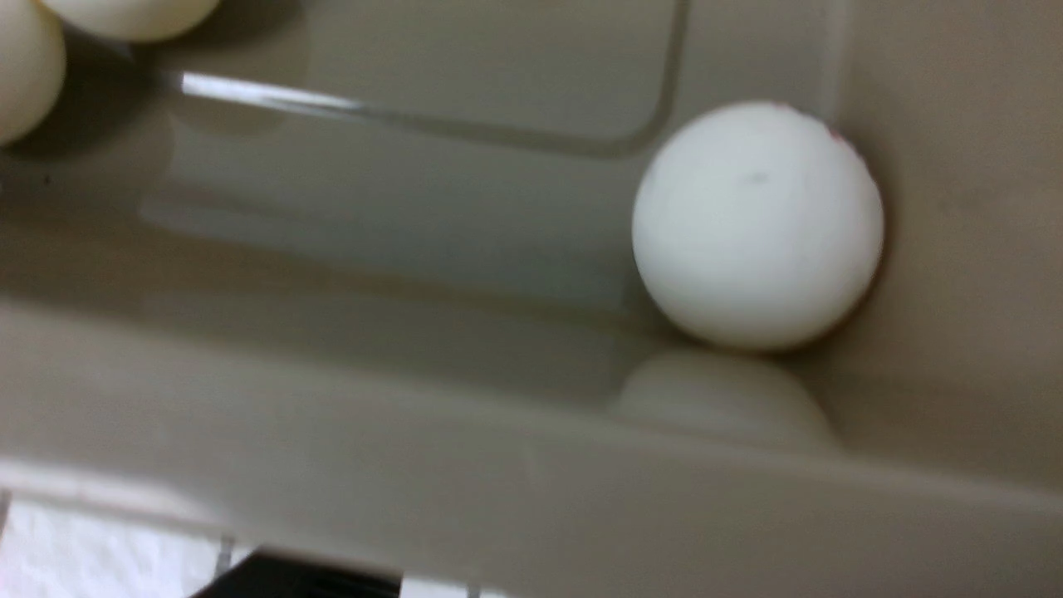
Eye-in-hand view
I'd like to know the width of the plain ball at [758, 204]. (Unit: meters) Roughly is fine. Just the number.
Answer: 0.04
